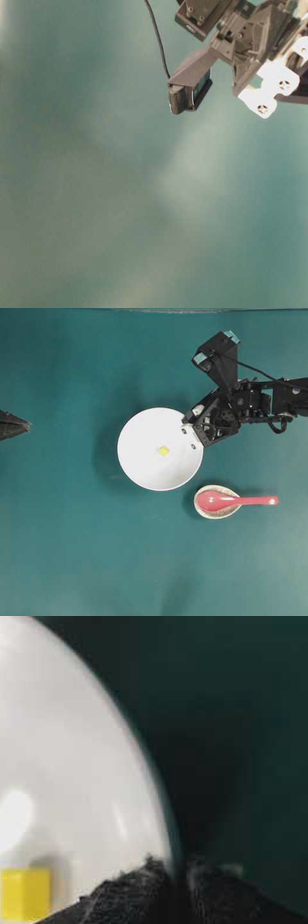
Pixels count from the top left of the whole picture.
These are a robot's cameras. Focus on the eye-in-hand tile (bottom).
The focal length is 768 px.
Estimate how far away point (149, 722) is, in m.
0.240
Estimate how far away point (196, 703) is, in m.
0.234
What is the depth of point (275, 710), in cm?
22.6
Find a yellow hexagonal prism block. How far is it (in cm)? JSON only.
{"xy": [24, 891], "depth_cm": 21.7}
